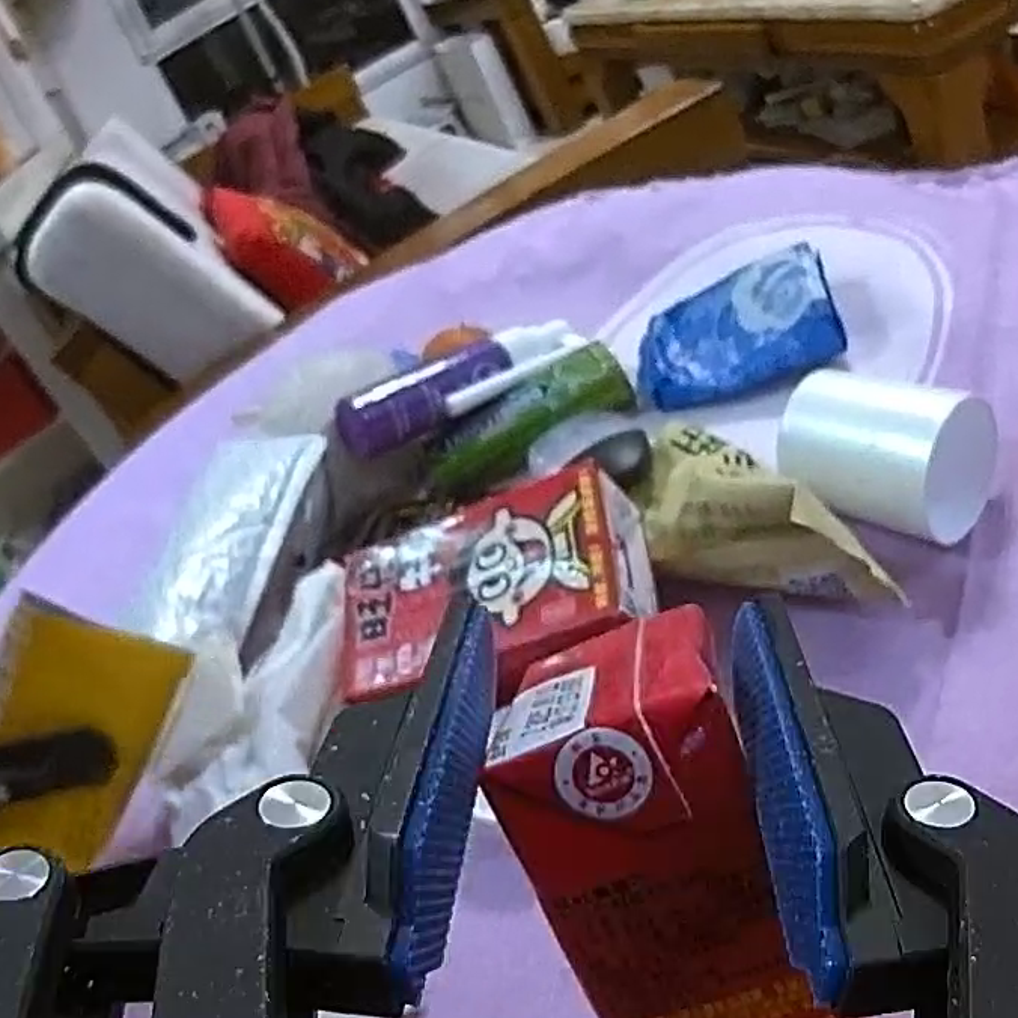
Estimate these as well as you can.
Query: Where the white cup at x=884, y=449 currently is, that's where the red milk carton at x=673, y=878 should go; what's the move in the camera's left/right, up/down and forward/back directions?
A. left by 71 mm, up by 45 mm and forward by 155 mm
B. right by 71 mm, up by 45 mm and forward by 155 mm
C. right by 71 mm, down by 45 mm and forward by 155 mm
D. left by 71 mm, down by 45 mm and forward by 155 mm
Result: B.
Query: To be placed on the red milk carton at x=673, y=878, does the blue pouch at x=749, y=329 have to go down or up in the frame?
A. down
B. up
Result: A.
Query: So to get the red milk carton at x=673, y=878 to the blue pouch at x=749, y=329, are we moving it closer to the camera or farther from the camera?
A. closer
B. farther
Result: B.
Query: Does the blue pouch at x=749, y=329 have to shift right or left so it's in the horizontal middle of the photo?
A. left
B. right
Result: A.
